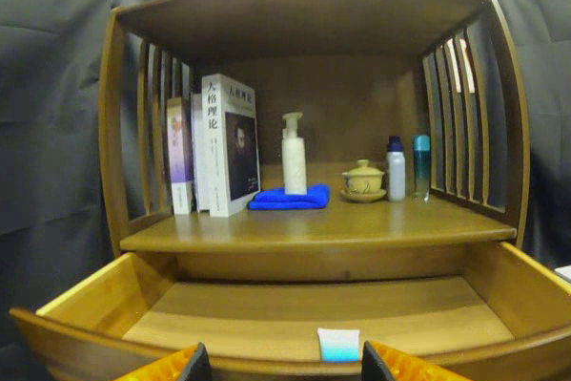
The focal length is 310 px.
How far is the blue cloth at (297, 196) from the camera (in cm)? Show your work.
Real size: about 13.1 cm
Edge pixels: (253, 198), (328, 195)
Size in pixels = sqrt((328 - 253)^2 + (198 - 195)^2) = 75 px
Distance = focal length * real size / size in pixels = 310 * 13.1 / 75 = 54.1 cm
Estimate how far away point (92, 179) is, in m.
0.878
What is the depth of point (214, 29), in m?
0.427
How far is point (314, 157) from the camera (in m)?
0.666
